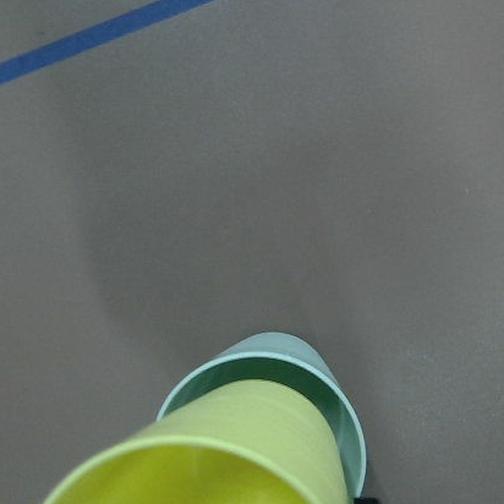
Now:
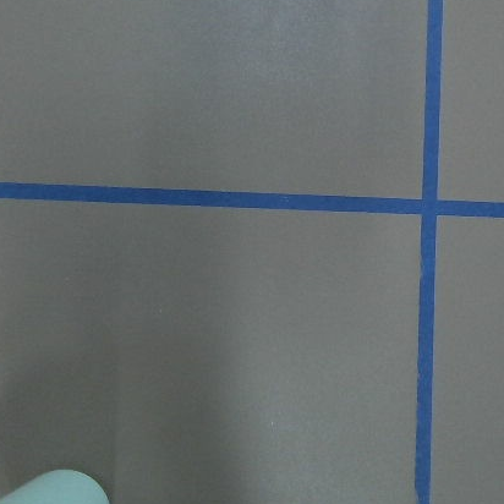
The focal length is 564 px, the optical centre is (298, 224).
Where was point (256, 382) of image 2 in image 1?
[427, 151]
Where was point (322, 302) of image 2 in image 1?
[466, 26]
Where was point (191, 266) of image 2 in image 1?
[294, 49]
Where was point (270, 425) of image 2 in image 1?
[465, 193]
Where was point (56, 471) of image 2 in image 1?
[245, 340]
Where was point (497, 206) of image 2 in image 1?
out of view
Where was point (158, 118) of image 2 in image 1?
out of view
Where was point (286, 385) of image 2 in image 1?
[465, 141]
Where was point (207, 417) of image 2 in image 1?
[388, 215]
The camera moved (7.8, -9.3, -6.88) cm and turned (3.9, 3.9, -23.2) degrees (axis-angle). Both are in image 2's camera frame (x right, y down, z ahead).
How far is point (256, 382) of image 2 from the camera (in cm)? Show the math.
In image 1: (427, 151)
Lens distortion: small
Without the rotation = (427, 151) rotated by (-3.9, -3.9, 23.2) degrees = (398, 237)
Shift in y = 237 - 382 = -145 px
Pixels from centre = 237 - 224 = 13 px
Depth = (focal length * move down - pixels from centre * move ahead) / shift = (564 * (-9.3) - 13 * (-6.88)) / (-145) = (-5245.2 - (-89.44)) / (-145) = -5155.76 / (-145) = 35.6 cm
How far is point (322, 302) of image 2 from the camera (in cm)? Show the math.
In image 1: (466, 26)
Lens distortion: small
Without the rotation = (466, 26) rotated by (-3.9, -3.9, 23.2) degrees = (478, 142)
Shift in y = 142 - 302 = -160 px
Pixels from centre = 142 - 224 = -82 px
Depth = (focal length * move down - pixels from centre * move ahead) / shift = (564 * (-9.3) - (-82) * (-6.88)) / (-160) = (-5245.2 - 564.16) / (-160) = -5809.36 / (-160) = 36.3 cm
